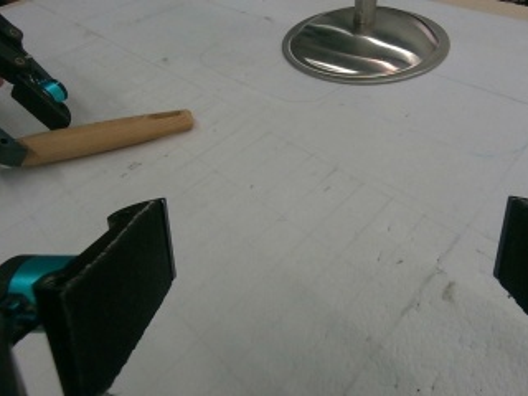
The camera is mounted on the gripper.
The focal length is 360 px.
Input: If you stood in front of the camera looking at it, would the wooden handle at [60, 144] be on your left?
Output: no
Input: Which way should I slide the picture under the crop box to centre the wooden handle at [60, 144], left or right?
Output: right
